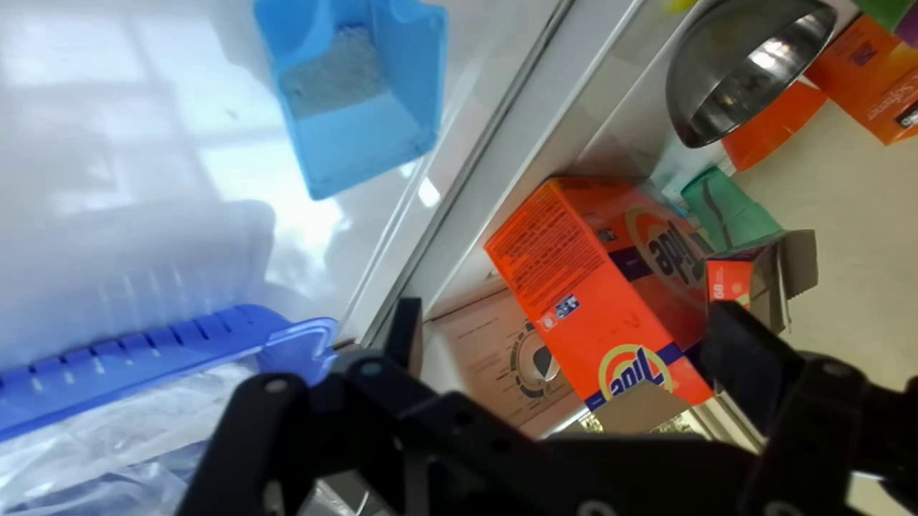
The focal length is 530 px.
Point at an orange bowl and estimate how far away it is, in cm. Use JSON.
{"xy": [774, 129], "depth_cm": 59.7}
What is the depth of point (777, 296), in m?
0.511
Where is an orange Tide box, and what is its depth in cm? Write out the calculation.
Location: (595, 287)
Opposite edges: (551, 178), (696, 404)
Apparent size = √((696 - 551)² + (404 - 178)²) = 269 px
Physical size ≈ 21.2 cm
Depth = focal length × physical size / apparent size = 530 × 21.2 / 269 = 41.8 cm
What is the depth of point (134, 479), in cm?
30.5
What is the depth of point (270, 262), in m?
0.320
